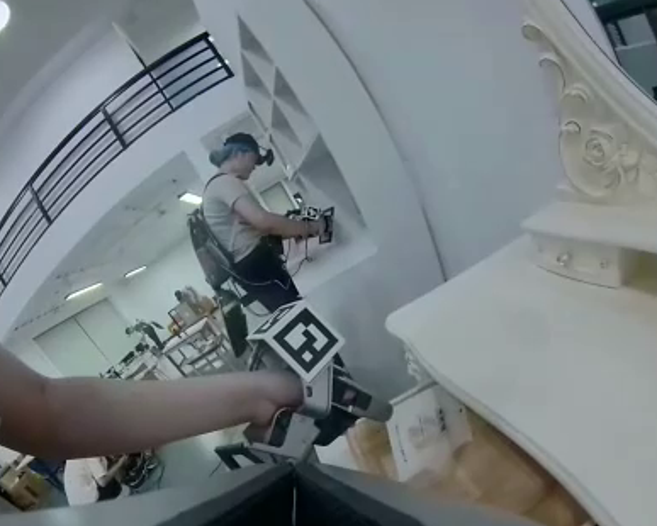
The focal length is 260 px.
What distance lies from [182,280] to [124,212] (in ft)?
4.486

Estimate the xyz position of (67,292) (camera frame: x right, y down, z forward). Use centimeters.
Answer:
(-436.1, 17.6, 310.5)

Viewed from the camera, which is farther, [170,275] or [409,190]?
[170,275]

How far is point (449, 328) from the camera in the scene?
413mm

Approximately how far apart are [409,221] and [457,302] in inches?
25.95

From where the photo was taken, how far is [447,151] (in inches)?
31.10

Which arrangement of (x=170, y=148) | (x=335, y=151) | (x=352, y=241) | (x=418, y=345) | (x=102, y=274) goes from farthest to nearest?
1. (x=102, y=274)
2. (x=170, y=148)
3. (x=352, y=241)
4. (x=335, y=151)
5. (x=418, y=345)

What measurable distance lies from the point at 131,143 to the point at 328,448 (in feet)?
12.542

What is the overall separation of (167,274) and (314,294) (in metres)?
3.706

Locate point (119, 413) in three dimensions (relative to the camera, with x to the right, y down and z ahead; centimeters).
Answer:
(-19.4, 12.7, 16.3)

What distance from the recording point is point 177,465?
1376 mm

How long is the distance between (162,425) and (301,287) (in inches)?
37.23

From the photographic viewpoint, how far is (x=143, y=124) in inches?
106.06

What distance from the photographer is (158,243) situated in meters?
3.698

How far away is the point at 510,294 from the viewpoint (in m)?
0.420

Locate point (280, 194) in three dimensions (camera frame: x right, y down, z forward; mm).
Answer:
(-667, -1011, 3780)

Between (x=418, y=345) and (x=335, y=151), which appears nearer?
(x=418, y=345)

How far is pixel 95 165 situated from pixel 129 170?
1.889 ft

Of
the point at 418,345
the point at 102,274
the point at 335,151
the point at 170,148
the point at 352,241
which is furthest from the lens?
the point at 102,274

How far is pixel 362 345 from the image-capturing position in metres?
1.131

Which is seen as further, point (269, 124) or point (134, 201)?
point (134, 201)

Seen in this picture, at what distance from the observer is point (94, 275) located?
3.420 m

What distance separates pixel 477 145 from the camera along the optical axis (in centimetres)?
66.0
